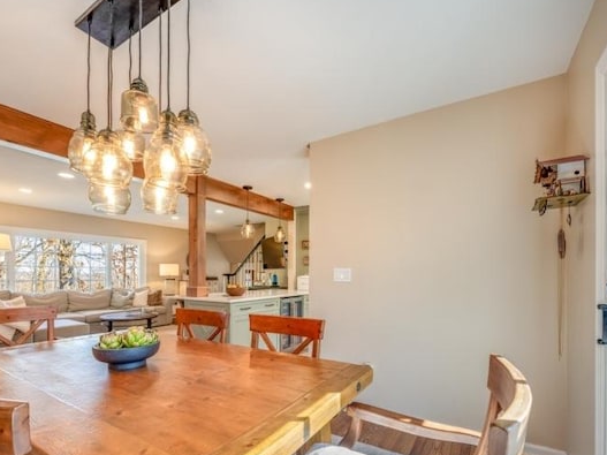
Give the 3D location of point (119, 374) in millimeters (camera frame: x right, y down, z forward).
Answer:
(-777, 621, 1405)

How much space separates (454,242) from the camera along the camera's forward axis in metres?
2.51

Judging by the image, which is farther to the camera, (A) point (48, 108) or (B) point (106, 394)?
(A) point (48, 108)

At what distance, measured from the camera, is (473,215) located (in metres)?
2.45

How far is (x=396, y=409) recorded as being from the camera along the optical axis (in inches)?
103

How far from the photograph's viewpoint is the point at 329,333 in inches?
117

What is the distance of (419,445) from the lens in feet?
7.63

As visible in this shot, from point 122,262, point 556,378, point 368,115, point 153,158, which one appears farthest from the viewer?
point 122,262

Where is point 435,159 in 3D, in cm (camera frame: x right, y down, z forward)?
(98, -50, 262)

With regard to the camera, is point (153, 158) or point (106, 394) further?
point (153, 158)

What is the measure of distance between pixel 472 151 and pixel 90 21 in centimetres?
240

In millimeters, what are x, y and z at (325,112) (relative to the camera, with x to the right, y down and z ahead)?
(162, -878, 2642)

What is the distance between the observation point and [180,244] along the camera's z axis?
8998 mm

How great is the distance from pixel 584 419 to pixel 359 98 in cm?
220

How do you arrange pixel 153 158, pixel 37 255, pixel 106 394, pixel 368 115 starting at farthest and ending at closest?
pixel 37 255 > pixel 368 115 > pixel 153 158 > pixel 106 394

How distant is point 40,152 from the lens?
2.65 meters

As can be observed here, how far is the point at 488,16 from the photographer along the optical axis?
1.67m

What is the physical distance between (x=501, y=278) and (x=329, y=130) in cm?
172

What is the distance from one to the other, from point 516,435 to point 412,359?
2.04 m

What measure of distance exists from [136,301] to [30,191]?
2.70 m

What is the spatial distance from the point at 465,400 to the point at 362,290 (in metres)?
1.01

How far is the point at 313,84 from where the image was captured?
2.24m

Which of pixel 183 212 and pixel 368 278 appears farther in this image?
pixel 183 212
